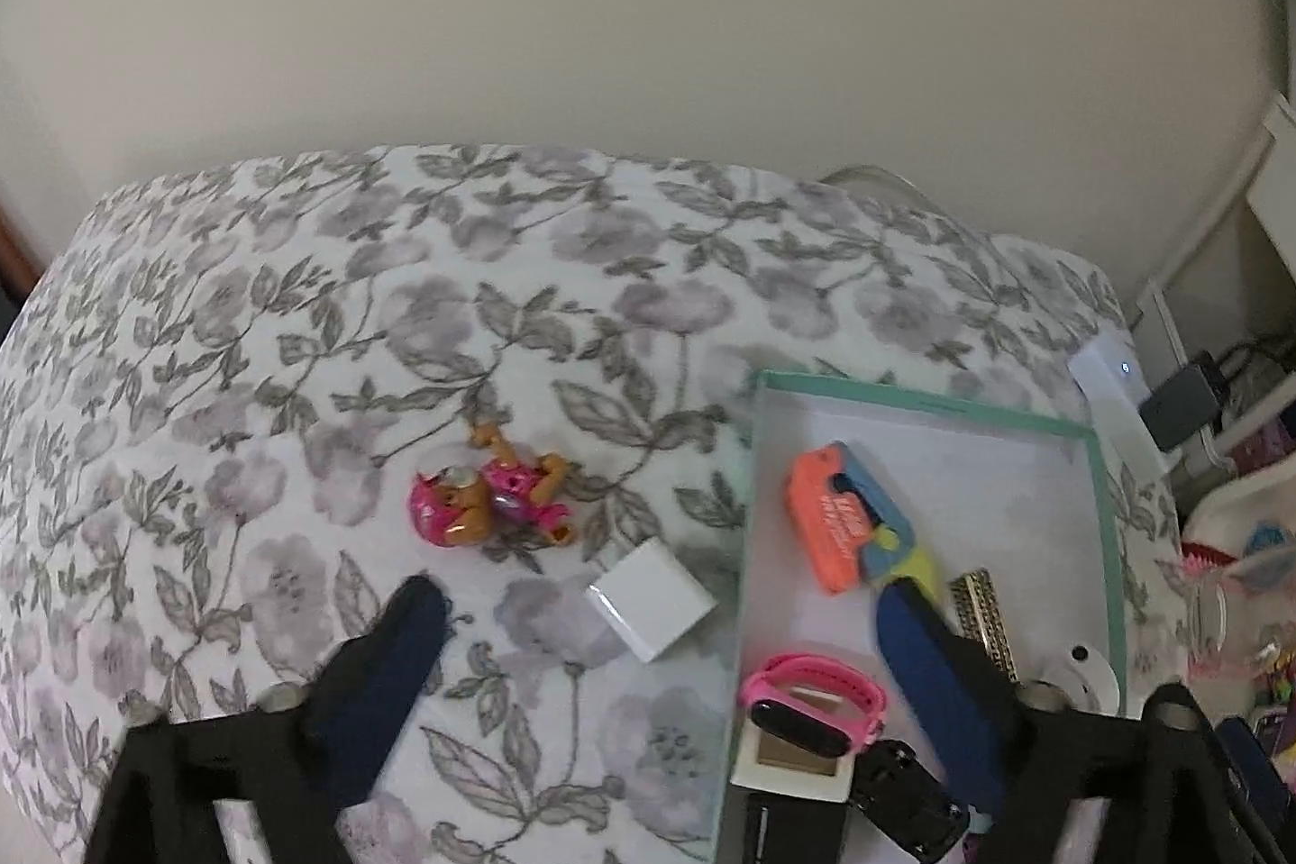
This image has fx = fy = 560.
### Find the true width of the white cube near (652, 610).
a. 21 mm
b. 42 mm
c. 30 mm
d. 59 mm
b

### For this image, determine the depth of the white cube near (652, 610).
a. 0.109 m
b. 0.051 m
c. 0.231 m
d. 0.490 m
c

